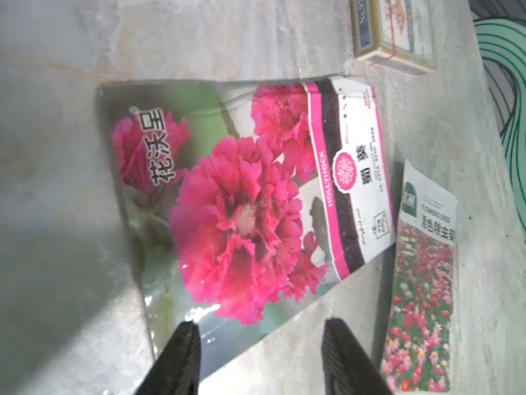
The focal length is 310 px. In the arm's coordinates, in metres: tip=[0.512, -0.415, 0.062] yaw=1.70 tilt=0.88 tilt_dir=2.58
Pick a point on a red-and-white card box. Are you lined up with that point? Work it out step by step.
Red-and-white card box: at (391, 14)
Where the gripper would land, going straight down: (200, 297)
Gap right in the picture ≈ 0.129 m
Gap up in the picture ≈ 0.159 m
Picture right, in the arm's axes = (cos(yaw), sin(yaw)) = (cos(1.70), sin(1.70)) = (-0.129, 0.992)
Picture up, in the arm's axes = (-sin(yaw), cos(yaw)) = (-0.992, -0.129)
Move = gap right · picture right + gap up · picture up = 0.129 · (-0.129, 0.992) + 0.159 · (-0.992, -0.129) = (-0.174, 0.107) m
Goal = tip + move = (0.512, -0.415) + (-0.174, 0.107) = (0.338, -0.308) m
Distance to move = √((-0.174)² + 0.107²) = 0.204 m
Lined up (within 0.02 m)? 0.204 ≥ 0.02, so no
